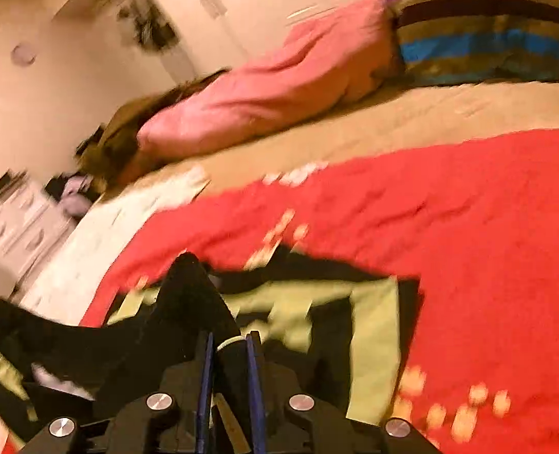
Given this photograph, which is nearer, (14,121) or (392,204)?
(392,204)

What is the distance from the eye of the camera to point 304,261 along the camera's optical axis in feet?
1.128

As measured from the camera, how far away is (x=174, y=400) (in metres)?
0.067

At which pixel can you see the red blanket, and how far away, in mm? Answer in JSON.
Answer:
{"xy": [489, 244], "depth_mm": 269}

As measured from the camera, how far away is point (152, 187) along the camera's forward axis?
918mm

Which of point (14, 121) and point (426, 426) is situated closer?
point (426, 426)

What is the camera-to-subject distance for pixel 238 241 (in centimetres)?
45.5

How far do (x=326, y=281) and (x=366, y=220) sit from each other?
100 millimetres

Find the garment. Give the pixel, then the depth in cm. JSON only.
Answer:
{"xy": [335, 315], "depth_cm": 28.1}

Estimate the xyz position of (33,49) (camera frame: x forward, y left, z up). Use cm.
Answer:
(180.1, 203.0, 167.5)

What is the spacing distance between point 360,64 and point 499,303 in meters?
0.644

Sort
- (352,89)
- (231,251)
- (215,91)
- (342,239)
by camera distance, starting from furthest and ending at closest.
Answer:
(215,91)
(352,89)
(231,251)
(342,239)

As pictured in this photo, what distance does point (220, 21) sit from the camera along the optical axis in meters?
2.129

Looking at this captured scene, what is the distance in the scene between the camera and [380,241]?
0.339m

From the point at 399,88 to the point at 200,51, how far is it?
2.155 metres

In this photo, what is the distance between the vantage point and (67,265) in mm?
756

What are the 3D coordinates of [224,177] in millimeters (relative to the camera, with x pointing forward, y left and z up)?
(712, 123, 114)

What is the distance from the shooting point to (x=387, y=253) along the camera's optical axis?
32.2 cm

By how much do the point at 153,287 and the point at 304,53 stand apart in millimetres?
684
